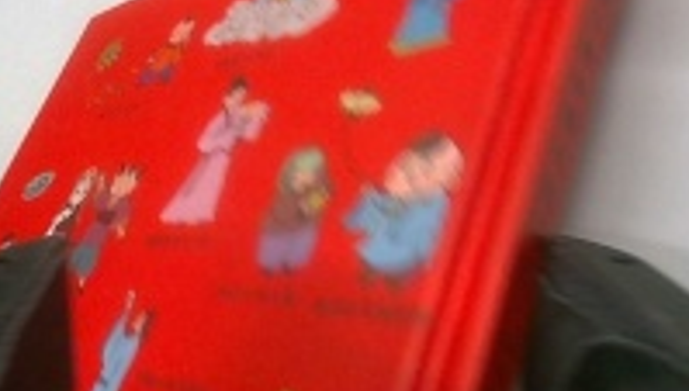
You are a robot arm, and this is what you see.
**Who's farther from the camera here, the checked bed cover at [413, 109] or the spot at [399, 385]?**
no checked bed cover in view

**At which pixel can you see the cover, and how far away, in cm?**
[226, 167], 14 cm

